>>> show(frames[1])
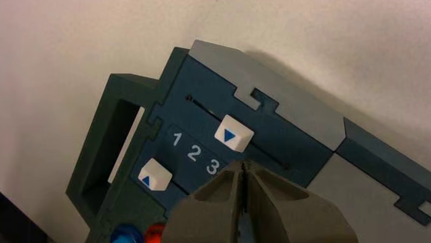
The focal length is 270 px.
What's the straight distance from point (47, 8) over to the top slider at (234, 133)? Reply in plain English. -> Taking depth into account, point (47, 8) and the top slider at (234, 133) are 31.5 centimeters apart.
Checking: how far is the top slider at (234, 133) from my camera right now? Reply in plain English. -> Relative to the camera, the top slider at (234, 133) sits at a depth of 14.0 centimeters.
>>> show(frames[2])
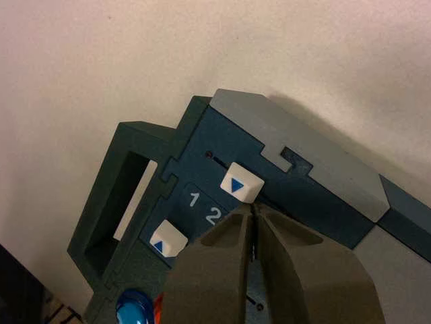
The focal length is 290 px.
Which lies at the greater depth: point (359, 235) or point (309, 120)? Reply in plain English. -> As for point (359, 235) and point (309, 120), the farther away is point (309, 120).
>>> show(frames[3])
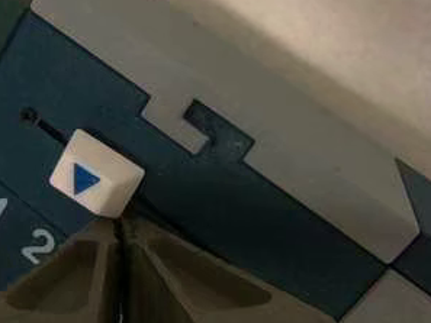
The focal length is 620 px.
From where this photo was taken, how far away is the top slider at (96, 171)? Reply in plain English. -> The top slider at (96, 171) is at a depth of 13.4 centimeters.
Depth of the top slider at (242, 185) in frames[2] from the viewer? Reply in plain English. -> The camera is separated from the top slider at (242, 185) in frames[2] by 13.6 centimeters.
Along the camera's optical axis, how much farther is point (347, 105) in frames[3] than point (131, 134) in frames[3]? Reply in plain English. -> Depth-wise, point (347, 105) in frames[3] exceeds point (131, 134) in frames[3] by 7.7 centimeters.
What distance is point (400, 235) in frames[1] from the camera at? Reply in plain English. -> The distance from the camera to point (400, 235) in frames[1] is 12.8 centimeters.
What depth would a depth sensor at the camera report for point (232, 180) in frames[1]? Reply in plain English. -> Relative to the camera, point (232, 180) in frames[1] sits at a depth of 10.8 centimeters.
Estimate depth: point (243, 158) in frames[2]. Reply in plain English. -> By my estimate, point (243, 158) in frames[2] is 14.6 centimeters from the camera.
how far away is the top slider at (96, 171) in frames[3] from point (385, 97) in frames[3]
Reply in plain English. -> Between point (385, 97) in frames[3] and the top slider at (96, 171) in frames[3], the distance is 11.8 centimeters.
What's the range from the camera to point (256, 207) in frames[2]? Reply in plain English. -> Point (256, 207) in frames[2] has a depth from the camera of 12.6 centimeters.
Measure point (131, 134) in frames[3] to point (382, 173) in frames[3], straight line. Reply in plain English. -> In the real scene, point (131, 134) in frames[3] and point (382, 173) in frames[3] are separated by 6.4 centimeters, point to point.
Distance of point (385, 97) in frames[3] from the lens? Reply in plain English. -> The depth at point (385, 97) in frames[3] is 21.7 centimeters.
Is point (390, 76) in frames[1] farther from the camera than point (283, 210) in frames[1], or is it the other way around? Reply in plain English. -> Given point (390, 76) in frames[1] and point (283, 210) in frames[1], the farther one from the lens is point (390, 76) in frames[1].
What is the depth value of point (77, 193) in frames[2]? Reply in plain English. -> From where the picture was taken, point (77, 193) in frames[2] is about 34.1 centimeters away.
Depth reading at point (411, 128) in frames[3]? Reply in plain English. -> Point (411, 128) in frames[3] appears at a camera distance of 21.8 centimeters.
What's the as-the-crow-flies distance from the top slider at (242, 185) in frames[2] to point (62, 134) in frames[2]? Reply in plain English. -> The 3D distance between the top slider at (242, 185) in frames[2] and point (62, 134) in frames[2] comes to 27.5 centimeters.
